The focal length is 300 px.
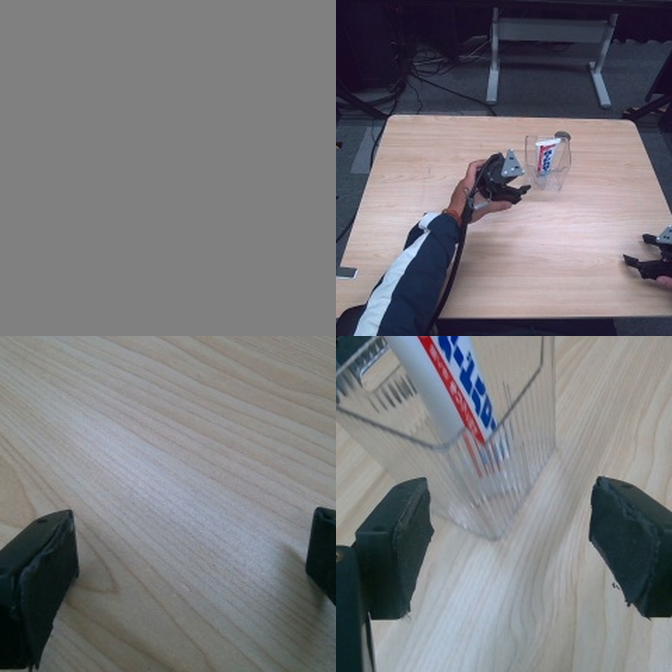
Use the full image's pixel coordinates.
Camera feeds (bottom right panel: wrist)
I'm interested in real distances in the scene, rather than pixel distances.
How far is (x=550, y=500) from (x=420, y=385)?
123 millimetres

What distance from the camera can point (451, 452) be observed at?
134 millimetres

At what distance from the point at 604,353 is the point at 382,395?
0.222 meters

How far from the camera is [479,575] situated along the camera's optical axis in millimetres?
207

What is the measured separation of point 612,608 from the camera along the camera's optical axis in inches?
7.08

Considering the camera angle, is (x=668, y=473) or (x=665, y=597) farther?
(x=668, y=473)

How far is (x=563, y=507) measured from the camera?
22.2 centimetres

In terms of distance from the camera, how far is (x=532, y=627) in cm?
18.3

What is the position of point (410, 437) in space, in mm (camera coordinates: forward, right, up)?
(135, -42, 30)

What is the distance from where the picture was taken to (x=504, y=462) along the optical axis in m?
0.181

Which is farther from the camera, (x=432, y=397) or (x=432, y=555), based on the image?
(x=432, y=555)

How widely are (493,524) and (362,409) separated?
110 mm

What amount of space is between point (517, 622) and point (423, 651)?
0.204 feet

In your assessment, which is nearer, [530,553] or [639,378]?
[530,553]

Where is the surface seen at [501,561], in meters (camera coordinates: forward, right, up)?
(0.209, -0.002, -0.040)

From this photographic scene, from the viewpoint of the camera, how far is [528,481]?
0.224m

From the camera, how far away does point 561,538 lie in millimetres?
210

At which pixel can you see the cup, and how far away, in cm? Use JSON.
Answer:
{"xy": [473, 455], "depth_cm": 15.0}
